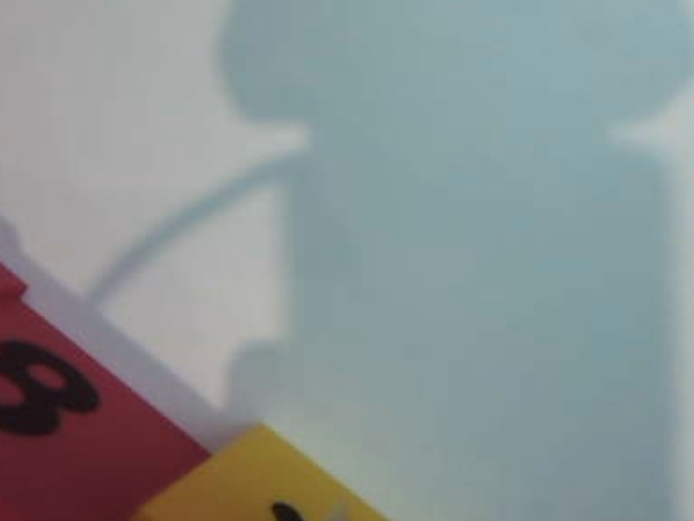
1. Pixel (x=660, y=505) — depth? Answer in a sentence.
I'd estimate 13.7 centimeters.
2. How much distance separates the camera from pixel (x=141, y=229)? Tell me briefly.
About 15.5 centimeters from the camera.
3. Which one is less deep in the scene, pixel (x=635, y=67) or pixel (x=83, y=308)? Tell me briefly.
Pixel (x=635, y=67), I think.
